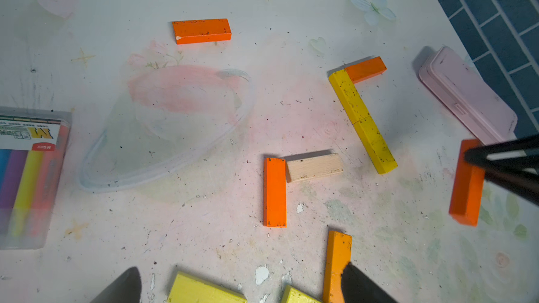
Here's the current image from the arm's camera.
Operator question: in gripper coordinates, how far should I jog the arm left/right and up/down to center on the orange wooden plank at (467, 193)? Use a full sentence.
The in-plane displacement from the gripper axis to the orange wooden plank at (467, 193) amounts to 238 millimetres right and 46 millimetres down.
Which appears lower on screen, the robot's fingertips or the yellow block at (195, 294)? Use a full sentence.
The yellow block at (195, 294) is lower in the picture.
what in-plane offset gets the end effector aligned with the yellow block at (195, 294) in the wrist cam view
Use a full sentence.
Getting the TCP in line with the yellow block at (195, 294) takes 53 millimetres left and 155 millimetres down.
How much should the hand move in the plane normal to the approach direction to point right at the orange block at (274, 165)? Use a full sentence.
Aligning the claw with the orange block at (274, 165) in gripper coordinates takes 47 millimetres right and 61 millimetres down.
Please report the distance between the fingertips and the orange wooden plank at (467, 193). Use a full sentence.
The distance from the fingertips to the orange wooden plank at (467, 193) is 266 millimetres.
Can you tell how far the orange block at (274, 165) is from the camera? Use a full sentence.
The camera sees the orange block at (274, 165) at a depth of 291 millimetres.
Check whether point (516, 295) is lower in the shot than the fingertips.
Yes.
